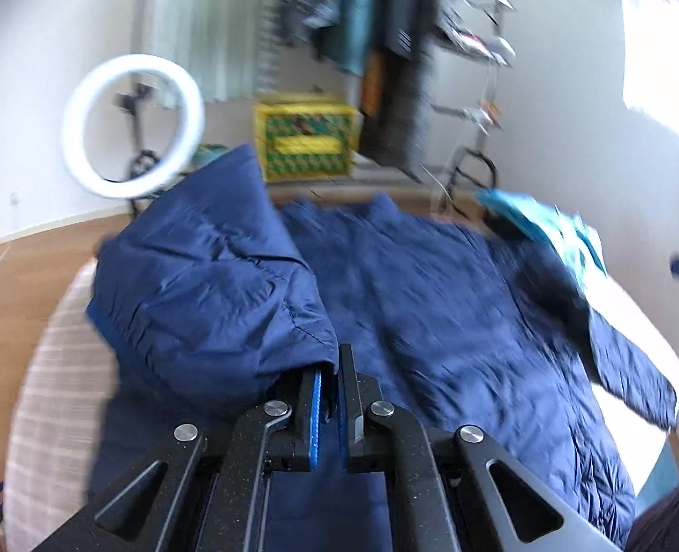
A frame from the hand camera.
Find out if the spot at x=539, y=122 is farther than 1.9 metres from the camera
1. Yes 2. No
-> 2
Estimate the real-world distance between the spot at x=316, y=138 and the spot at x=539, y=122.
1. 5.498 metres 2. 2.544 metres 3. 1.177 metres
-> 3
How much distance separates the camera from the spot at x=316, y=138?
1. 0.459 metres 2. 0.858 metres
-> 2
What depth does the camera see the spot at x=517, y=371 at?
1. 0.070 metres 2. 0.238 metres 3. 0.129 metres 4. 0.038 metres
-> 2
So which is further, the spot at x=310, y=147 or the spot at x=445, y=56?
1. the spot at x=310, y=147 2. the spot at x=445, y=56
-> 2
